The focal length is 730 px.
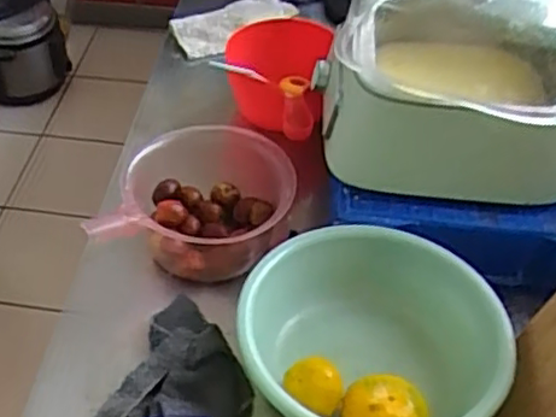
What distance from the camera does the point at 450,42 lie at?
822 mm

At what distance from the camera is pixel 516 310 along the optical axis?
0.764 metres

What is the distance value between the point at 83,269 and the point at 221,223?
15.7cm

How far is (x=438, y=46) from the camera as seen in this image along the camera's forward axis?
0.827 metres

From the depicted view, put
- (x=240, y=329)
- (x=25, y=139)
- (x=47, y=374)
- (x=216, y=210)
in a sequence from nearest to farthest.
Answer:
1. (x=240, y=329)
2. (x=47, y=374)
3. (x=216, y=210)
4. (x=25, y=139)

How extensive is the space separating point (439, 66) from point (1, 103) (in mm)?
1786

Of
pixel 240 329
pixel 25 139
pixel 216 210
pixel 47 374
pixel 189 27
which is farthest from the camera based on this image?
pixel 25 139

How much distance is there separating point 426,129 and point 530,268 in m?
0.181

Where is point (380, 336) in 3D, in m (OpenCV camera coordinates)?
(0.097, 0.122, 0.707)

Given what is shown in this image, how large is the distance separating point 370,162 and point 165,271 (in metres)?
0.239

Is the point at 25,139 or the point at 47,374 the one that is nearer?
the point at 47,374

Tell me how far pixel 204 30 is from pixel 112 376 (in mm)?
591

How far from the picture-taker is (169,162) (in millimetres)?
804

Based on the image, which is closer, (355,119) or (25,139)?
(355,119)

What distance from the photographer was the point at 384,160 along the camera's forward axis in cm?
70.5

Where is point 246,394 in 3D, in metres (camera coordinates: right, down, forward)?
(-0.028, 0.167, 0.652)

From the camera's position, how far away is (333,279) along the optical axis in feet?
2.305

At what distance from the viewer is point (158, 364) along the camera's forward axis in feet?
2.125

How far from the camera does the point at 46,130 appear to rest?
7.187 feet

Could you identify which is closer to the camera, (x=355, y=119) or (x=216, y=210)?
(x=355, y=119)

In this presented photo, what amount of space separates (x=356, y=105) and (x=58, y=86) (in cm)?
176.5

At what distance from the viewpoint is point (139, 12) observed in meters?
2.513

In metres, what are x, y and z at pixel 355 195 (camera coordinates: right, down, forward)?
(0.076, -0.013, 0.741)
